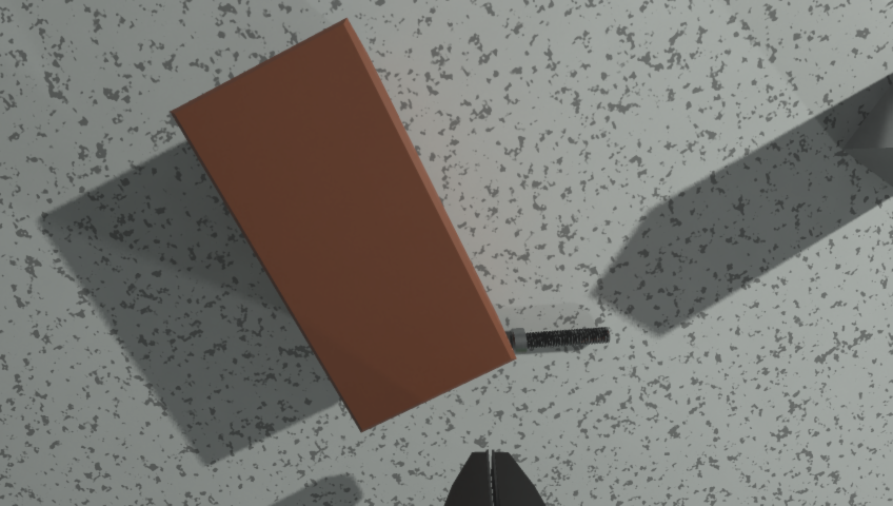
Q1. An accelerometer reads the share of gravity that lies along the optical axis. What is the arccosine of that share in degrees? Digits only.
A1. 11

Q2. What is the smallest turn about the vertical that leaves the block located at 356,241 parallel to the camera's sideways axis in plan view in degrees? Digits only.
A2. 64

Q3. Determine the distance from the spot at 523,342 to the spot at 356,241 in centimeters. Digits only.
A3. 7.3

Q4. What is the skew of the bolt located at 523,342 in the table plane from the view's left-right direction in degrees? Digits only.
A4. 4

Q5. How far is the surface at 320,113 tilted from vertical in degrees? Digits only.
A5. 90

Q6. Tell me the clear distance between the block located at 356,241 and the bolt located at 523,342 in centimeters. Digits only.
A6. 0.7

